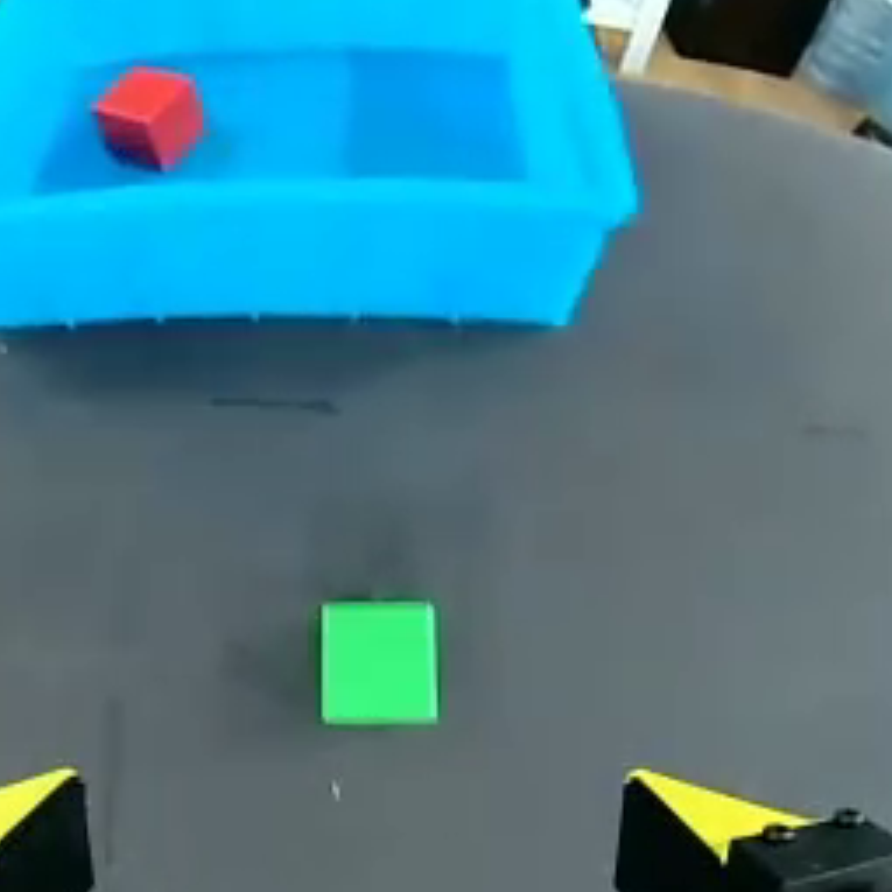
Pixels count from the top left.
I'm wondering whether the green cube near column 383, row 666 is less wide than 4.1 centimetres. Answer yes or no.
Yes
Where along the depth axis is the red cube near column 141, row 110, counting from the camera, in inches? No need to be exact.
9 inches, roughly.
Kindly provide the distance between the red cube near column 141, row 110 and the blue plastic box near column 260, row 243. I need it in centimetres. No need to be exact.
Around 10 centimetres.
